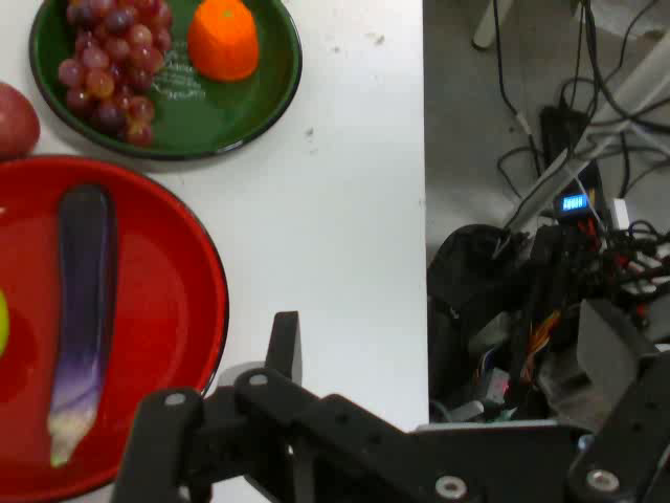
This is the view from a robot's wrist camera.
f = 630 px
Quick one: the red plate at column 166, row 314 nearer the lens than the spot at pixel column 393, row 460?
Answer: no
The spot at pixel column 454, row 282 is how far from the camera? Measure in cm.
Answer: 101.1 centimeters
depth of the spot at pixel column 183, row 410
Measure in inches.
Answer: 4.9 inches
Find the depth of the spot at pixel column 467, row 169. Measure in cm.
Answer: 128.3 centimeters
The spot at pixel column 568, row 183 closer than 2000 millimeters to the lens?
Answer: yes
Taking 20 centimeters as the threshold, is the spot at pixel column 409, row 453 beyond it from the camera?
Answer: no
